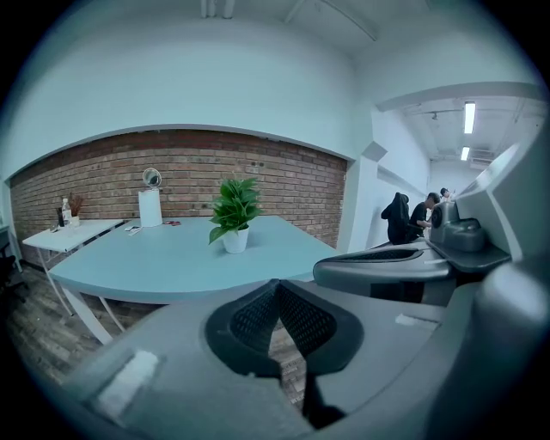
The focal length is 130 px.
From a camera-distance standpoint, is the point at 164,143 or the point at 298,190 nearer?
the point at 164,143

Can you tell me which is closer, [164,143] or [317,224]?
[164,143]

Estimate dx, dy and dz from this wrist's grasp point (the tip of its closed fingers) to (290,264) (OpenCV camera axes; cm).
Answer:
(4.2, 10.0, 30.2)

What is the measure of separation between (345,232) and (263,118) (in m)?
1.446

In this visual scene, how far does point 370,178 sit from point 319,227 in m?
0.867

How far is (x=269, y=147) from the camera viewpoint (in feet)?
3.275

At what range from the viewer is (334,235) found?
59.73 inches

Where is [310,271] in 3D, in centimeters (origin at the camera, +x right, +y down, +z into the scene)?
(10.9, 16.7, 38.1)

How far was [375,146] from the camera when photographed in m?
1.083

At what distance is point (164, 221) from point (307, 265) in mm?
910

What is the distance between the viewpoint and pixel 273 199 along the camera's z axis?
3.663 ft

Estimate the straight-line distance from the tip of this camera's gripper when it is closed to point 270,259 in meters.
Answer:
0.341

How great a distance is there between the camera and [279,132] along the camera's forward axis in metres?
0.879

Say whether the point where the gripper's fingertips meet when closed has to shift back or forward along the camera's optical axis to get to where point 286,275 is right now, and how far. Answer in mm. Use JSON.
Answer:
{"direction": "forward", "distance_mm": 245}

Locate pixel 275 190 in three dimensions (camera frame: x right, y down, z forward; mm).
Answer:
(-3, -239, 1104)

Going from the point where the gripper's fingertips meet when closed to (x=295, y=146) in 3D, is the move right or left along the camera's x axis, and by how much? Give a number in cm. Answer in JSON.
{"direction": "right", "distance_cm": 16.7}

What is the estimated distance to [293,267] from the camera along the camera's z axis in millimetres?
394

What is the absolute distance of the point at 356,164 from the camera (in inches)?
49.31

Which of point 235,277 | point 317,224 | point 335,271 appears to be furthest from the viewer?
point 317,224

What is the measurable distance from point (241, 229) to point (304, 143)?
37.73 inches

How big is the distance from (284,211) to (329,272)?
42.71 inches

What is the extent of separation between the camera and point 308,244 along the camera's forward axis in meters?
0.576

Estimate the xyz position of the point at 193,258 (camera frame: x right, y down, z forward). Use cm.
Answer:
(-27.8, 13.7, 38.8)

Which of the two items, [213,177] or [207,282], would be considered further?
[213,177]

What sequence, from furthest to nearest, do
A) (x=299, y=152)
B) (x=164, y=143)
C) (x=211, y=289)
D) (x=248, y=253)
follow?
(x=299, y=152), (x=164, y=143), (x=248, y=253), (x=211, y=289)

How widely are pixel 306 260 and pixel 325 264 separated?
1.157 feet

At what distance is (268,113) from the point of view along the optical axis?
812mm
